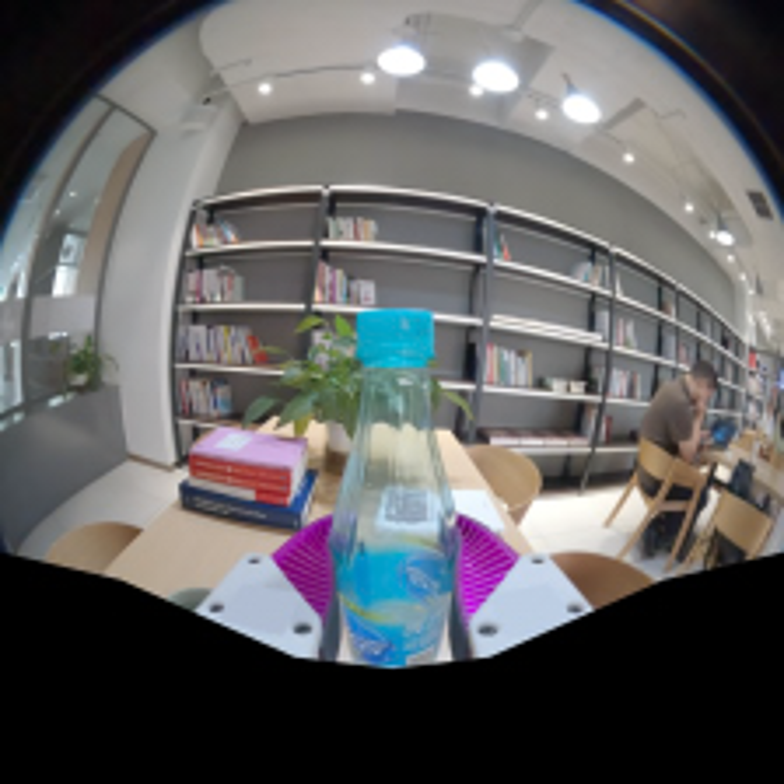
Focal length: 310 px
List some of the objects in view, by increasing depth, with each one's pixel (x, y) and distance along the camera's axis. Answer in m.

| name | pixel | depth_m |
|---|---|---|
| wooden chair | [603, 579] | 0.392 |
| blue book | [211, 502] | 0.452 |
| red book | [250, 474] | 0.464 |
| purple book | [253, 449] | 0.511 |
| green potted plant | [327, 383] | 0.618 |
| wooden chair | [516, 481] | 0.921 |

